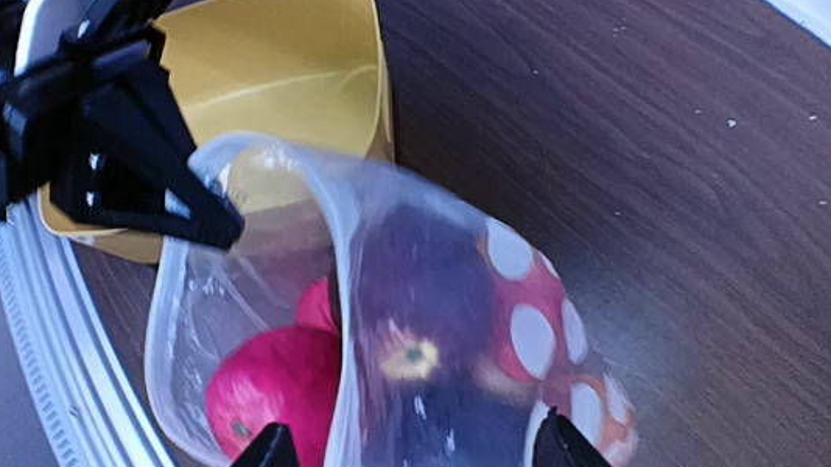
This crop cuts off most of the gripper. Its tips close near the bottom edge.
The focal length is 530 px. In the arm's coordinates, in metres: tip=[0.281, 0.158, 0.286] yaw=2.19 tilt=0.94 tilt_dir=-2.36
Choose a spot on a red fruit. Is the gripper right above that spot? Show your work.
Red fruit: at (282, 377)
Spot straight below the gripper: (508, 434)
Error right in the picture ≈ -0.076 m
Error up in the picture ≈ 0.025 m
Picture right, in the arm's axes = (cos(yaw), sin(yaw)) = (cos(2.19), sin(2.19)) = (-0.580, 0.814)
Picture up, in the arm's axes = (-sin(yaw), cos(yaw)) = (-0.814, -0.580)
Move = error right * picture right + error up * picture up = -0.076 * (-0.580, 0.814) + 0.025 * (-0.814, -0.580) = (0.024, -0.076) m
Target = tip + move = (0.281, 0.158) + (0.024, -0.076) = (0.305, 0.082) m
Length of the move = sqrt(0.024^2 + (-0.076)^2) = 0.080 m
Lined up (within 0.02 m)? 0.080 >= 0.02, so no
